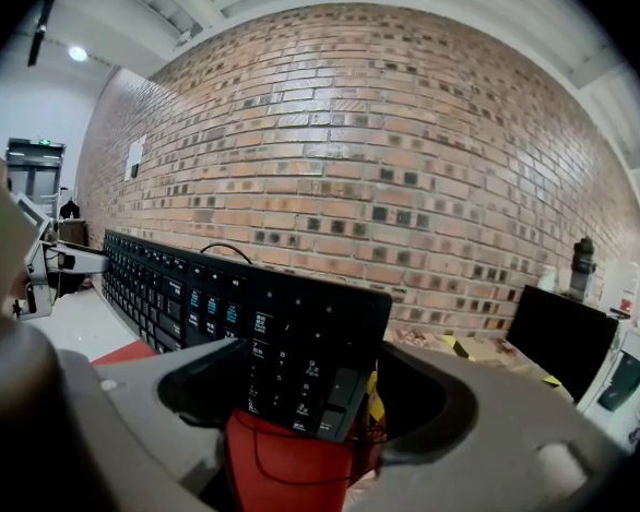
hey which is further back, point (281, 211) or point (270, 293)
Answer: point (281, 211)
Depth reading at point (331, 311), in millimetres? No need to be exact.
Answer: 86 millimetres
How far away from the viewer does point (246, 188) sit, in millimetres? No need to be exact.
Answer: 543 millimetres
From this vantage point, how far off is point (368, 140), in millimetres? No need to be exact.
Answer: 454 millimetres
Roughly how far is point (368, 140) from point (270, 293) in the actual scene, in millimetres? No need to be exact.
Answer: 561 millimetres
